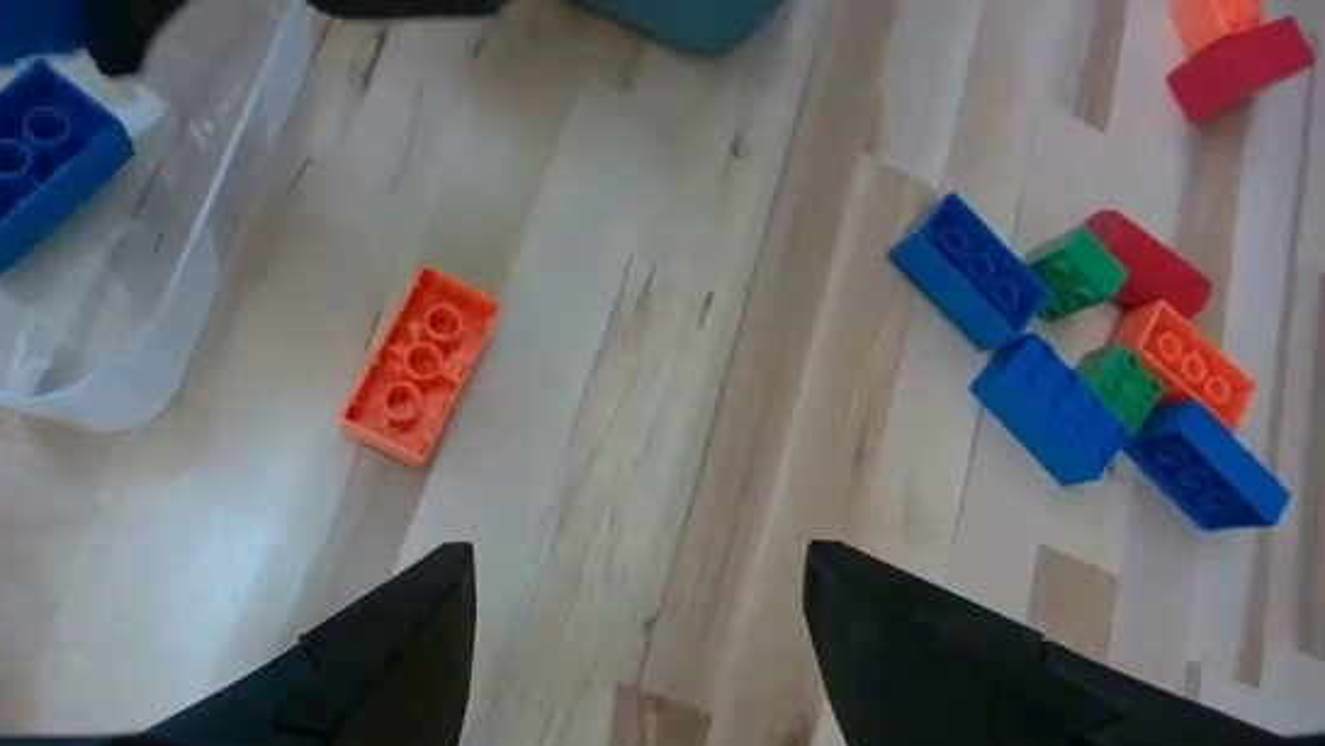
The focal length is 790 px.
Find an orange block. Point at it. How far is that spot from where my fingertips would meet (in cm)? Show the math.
Where the fingertips would meet: at (639, 582), depth: about 11.0 cm
Orange block: at (426, 355), depth: about 27.6 cm
Ahead = object depth - fingertip depth = 27.6 - 11.0 = 16.6 cm
Right of the fingertips: about -5.9 cm
Down from the fingertips: about -5.0 cm
Distance = sqrt(ahead^2 + right^2 + down^2) = sqrt(16.6^2 + (-5.9)^2 + (-5.0)^2) = 18.3 cm
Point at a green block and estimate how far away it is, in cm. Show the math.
Position in the image: (1075, 263)
Edges: (1063, 237), (1088, 308)
Apparent size = sqrt((1088 - 1063)^2 + (308 - 237)^2) = 75 px
Physical size: about 3.4 cm
Depth = focal length * physical size / apparent size = 790 * 3.4 / 75 = 35.8 cm
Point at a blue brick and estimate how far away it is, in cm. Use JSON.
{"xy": [20, 161], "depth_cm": 24.9}
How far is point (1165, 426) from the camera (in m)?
0.352
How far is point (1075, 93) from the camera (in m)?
0.406
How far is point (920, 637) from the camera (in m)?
0.077
